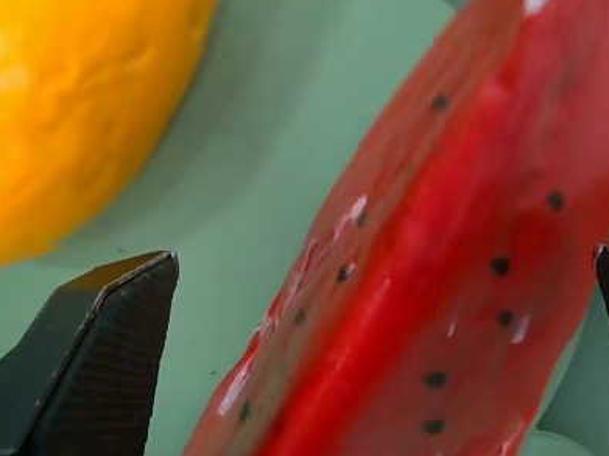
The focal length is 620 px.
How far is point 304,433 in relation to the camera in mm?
78

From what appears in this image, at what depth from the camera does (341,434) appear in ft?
0.26

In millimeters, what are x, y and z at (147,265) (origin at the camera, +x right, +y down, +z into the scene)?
(-22, 5, 88)

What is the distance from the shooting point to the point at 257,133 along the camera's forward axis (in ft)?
0.54

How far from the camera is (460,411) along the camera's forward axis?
9.6 cm

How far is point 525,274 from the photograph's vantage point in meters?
0.10

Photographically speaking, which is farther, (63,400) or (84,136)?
(84,136)

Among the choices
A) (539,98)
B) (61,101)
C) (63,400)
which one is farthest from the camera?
(61,101)

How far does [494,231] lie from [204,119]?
0.10 meters

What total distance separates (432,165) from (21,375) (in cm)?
5.4

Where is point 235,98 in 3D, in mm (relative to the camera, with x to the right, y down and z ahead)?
(-19, -35, 168)

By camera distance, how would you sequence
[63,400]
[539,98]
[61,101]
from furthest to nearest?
[61,101], [539,98], [63,400]

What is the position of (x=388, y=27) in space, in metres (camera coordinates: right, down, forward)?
(0.023, -0.054, 0.164)

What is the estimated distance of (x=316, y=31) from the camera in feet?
0.55

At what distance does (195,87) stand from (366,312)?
0.367 ft

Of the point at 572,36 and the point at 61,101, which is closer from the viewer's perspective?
the point at 572,36

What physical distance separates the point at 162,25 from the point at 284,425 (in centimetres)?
8.8

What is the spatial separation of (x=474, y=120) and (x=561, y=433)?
0.289ft

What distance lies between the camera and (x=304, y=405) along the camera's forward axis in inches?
3.08

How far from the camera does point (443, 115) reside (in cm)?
8.4

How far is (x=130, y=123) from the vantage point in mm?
129

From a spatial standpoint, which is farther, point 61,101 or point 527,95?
point 61,101

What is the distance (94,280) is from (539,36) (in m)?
0.07
